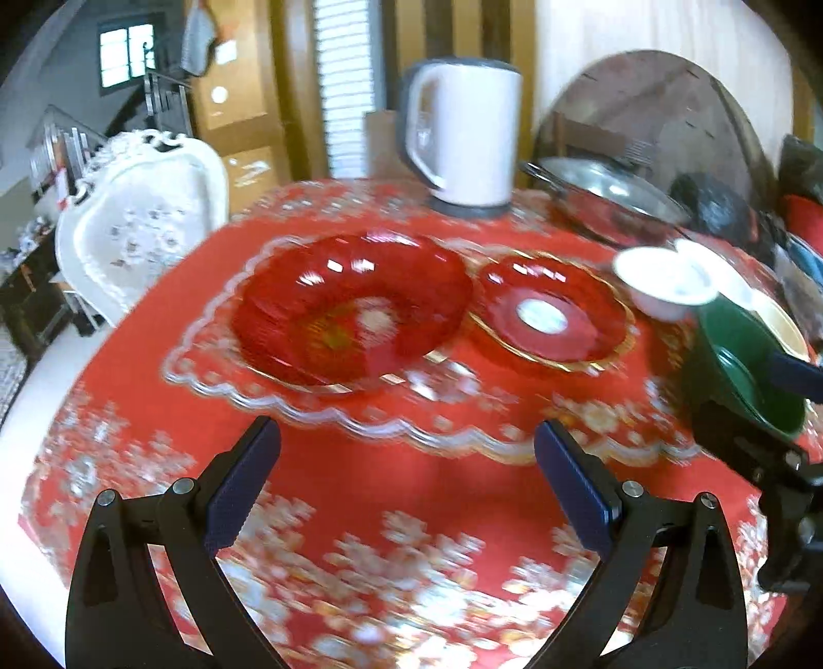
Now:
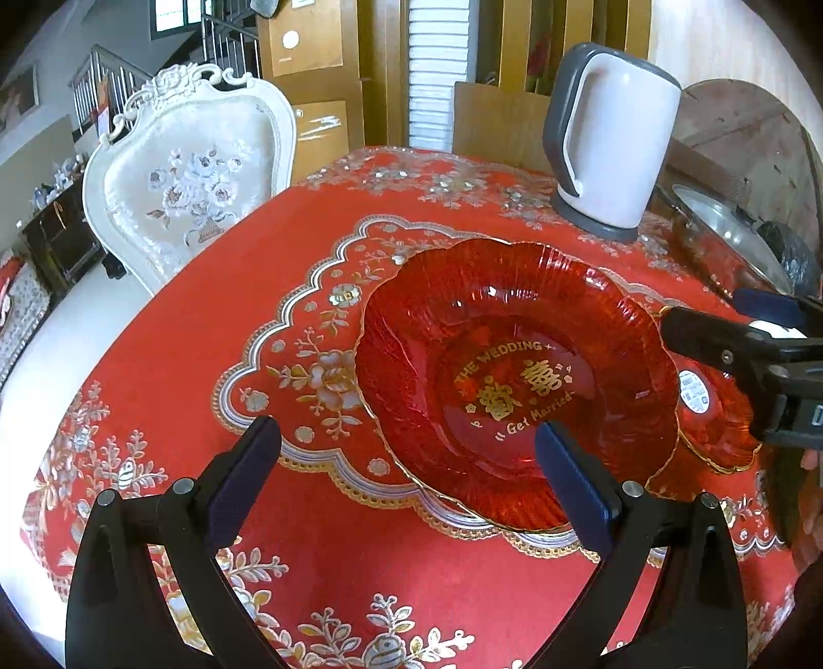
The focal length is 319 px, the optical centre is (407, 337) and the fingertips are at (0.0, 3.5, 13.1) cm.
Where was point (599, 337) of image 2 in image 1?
[424, 283]
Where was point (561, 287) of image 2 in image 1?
[389, 254]
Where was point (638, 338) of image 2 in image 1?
[454, 276]
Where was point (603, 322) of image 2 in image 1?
[425, 272]
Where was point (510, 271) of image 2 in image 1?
[346, 253]
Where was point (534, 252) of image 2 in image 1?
[361, 235]
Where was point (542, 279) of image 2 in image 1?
[372, 252]
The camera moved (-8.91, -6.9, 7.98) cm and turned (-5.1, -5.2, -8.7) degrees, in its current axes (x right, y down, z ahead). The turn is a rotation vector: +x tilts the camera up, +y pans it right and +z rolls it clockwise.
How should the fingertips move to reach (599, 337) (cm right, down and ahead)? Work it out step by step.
Match in image 1: (424, 283)
Lens distortion: too large to triangulate
Depth ≈ 20.1 cm
Right of the camera ≈ 13.9 cm
Down from the camera ≈ 0.0 cm
Offset = (right, down, depth) − fingertips = (13.9, 0.0, 20.1) − (0.0, 3.5, 13.1) = (13.9, -3.5, 7.0) cm
Is that point where the fingertips would close? no
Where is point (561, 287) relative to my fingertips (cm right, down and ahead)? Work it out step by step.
Match in image 1: (389, 254)
Lens distortion: too large to triangulate
Depth ≈ 21.3 cm
Right of the camera ≈ 11.4 cm
Down from the camera ≈ -3.7 cm
Offset = (right, down, depth) − fingertips = (11.4, -3.7, 21.3) − (0.0, 3.5, 13.1) = (11.4, -7.2, 8.2) cm
Is that point where the fingertips would close? no
